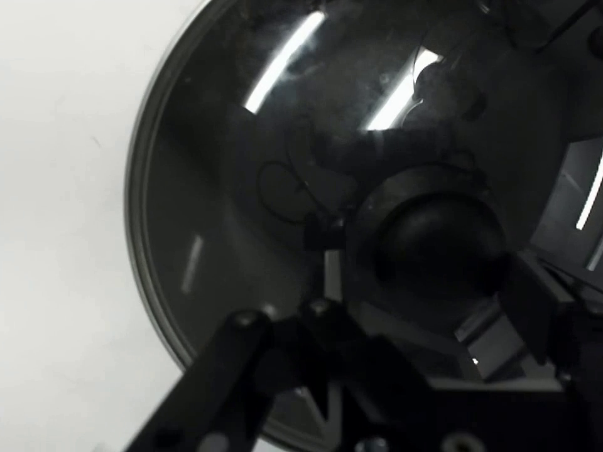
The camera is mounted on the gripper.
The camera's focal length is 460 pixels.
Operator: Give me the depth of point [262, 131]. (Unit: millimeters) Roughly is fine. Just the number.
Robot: 271
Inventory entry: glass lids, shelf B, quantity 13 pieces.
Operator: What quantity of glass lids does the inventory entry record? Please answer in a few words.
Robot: 13 pieces
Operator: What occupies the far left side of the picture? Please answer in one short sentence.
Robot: It is a plain white surface.
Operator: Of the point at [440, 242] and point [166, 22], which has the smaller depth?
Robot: point at [440, 242]
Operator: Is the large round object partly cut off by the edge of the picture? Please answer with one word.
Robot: Yes
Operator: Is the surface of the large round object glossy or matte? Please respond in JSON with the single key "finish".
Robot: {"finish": "glossy"}
